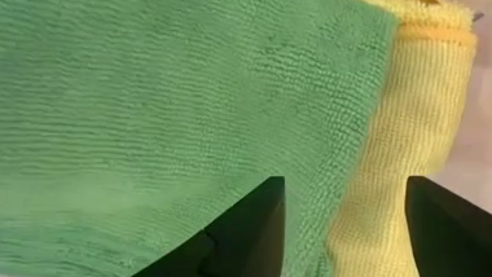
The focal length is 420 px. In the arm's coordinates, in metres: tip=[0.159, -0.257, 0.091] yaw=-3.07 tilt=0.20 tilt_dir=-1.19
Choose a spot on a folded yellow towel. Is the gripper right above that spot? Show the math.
Folded yellow towel: pixel (405, 165)
Spot straight below the gripper: (346, 145)
Error right in the image ≈ 0.026 m
Error up in the image ≈ -0.012 m
Image right, in the arm's axes = (cos(yaw), sin(yaw)) = (cos(-3.07), sin(-3.07)) = (-0.997, -0.072)
Image up, in the arm's axes = (-sin(yaw), cos(yaw)) = (0.072, -0.997)
Move = error right · image right + error up · image up = 0.026 · (-0.997, -0.072) + (-0.012) · (0.072, -0.997) = (-0.027, 0.010) m
New position = tip + move = (0.159, -0.257) + (-0.027, 0.010) = (0.132, -0.247) m
Distance to move = √((-0.027)² + 0.010²) = 0.029 m
Lined up (within 0.02 m)? 0.029 ≥ 0.02, so no
